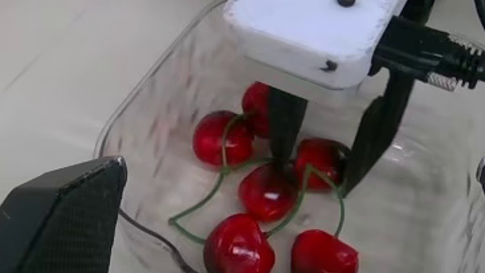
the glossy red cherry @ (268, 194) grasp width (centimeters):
2.6
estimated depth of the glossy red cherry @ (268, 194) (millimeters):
243
